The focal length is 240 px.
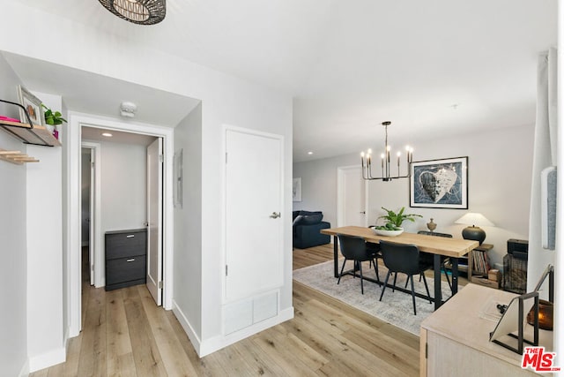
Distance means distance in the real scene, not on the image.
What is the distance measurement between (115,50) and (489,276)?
5.20 metres

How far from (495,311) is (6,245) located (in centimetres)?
269

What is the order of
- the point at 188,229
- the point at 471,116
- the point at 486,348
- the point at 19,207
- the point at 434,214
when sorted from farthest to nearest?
the point at 434,214 > the point at 471,116 > the point at 188,229 > the point at 19,207 > the point at 486,348

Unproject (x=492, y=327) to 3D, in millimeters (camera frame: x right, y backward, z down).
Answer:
(911, -1039, 600)

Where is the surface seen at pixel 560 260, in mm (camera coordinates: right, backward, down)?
(632, -545, 162)

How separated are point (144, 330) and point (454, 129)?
494 cm

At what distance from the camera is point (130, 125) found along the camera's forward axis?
97.0 inches

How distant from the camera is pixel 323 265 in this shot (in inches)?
171

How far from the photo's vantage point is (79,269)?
222cm

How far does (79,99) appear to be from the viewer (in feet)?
6.32

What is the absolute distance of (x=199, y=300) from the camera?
2008mm

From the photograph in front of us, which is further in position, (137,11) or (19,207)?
(19,207)

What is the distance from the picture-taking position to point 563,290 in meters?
0.54

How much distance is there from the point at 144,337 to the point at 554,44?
12.9 ft

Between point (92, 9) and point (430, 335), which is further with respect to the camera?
point (92, 9)

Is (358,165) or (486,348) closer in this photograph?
(486,348)

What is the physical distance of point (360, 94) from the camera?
2.53m

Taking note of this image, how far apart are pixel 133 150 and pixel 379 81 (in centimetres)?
343

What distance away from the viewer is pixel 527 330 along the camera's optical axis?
0.98 m

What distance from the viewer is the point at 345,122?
3492 mm

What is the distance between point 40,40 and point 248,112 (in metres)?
1.39

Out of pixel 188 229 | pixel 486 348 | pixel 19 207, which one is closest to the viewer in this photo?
pixel 486 348

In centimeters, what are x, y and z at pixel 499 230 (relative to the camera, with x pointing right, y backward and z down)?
(349, -385, 68)
